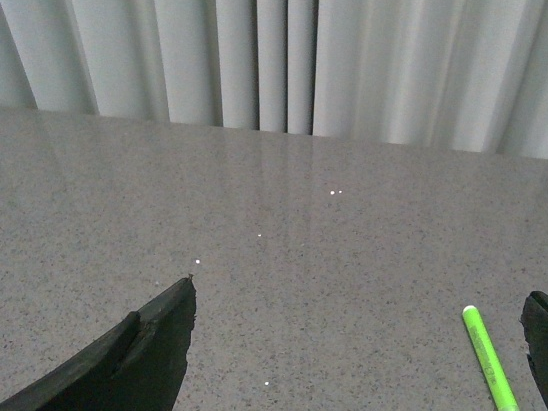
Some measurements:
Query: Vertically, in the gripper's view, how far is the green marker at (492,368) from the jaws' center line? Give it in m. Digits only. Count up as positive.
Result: -0.201
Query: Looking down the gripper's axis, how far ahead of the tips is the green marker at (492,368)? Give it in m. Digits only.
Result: 0.134
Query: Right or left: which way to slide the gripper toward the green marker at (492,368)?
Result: right
